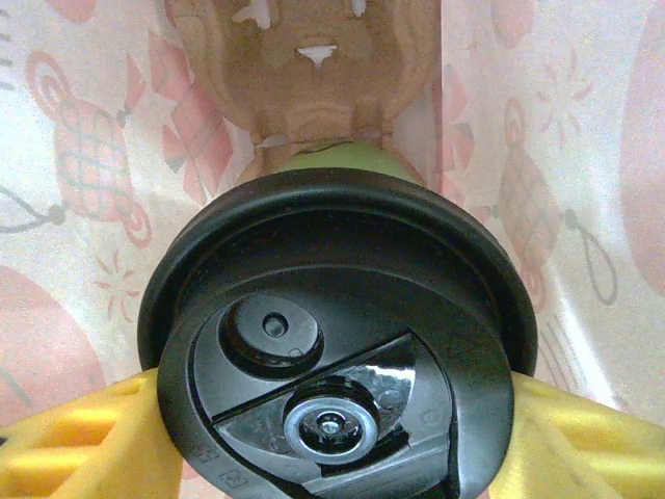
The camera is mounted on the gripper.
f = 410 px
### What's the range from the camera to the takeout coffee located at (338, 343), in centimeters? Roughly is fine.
7 cm

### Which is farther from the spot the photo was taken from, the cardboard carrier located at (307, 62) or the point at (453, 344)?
the cardboard carrier located at (307, 62)

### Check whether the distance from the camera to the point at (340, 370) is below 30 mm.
no

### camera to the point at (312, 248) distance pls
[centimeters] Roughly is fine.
7 cm

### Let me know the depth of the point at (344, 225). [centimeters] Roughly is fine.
7 cm

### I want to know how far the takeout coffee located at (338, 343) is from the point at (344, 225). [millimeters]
21 mm

